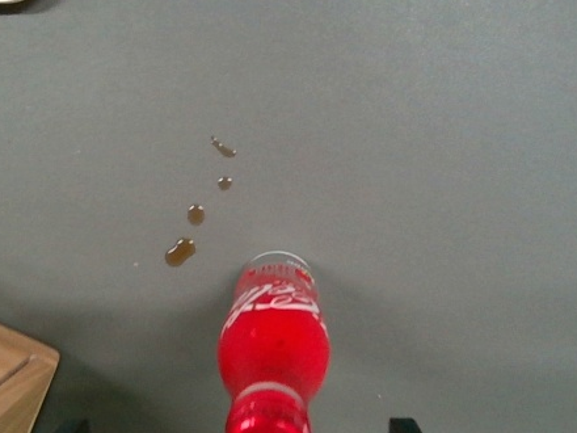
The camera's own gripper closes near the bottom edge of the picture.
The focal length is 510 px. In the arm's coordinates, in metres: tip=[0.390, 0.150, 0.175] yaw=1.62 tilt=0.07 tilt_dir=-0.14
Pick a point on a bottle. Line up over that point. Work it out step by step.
Bottle: pixel (274, 358)
Where the gripper would land: (236, 415)
Offset right in the image ~ 0.013 m
Offset up in the image ~ 0.004 m
Image right, in the arm's axes = (cos(yaw), sin(yaw)) = (cos(1.62), sin(1.62)) = (-0.049, 0.999)
Image up, in the arm's axes = (-sin(yaw), cos(yaw)) = (-0.999, -0.049)
Move = offset right * image right + offset up * image up = 0.013 * (-0.049, 0.999) + 0.004 * (-0.999, -0.049) = (-0.005, 0.013) m
New position = tip + move = (0.390, 0.150) + (-0.005, 0.013) = (0.385, 0.163) m
Distance to move = sqrt((-0.005)**2 + 0.013**2) = 0.014 m
Already lined up (within 0.02 m)? 0.014 < 0.02, so yes
